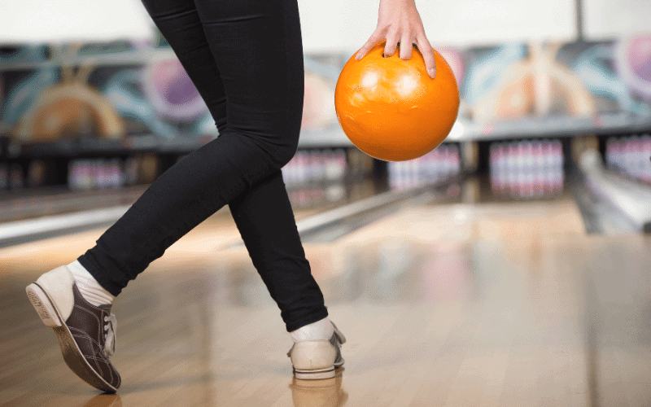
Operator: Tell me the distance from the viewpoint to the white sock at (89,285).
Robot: 1.92 metres
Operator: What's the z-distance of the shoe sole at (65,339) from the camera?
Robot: 1.92 metres
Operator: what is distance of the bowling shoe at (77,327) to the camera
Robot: 1.92 metres
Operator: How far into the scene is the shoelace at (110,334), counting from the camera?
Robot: 1.98 metres
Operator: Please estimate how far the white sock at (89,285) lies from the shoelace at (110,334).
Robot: 0.11 metres
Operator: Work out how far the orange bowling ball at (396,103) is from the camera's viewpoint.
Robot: 2.04 metres
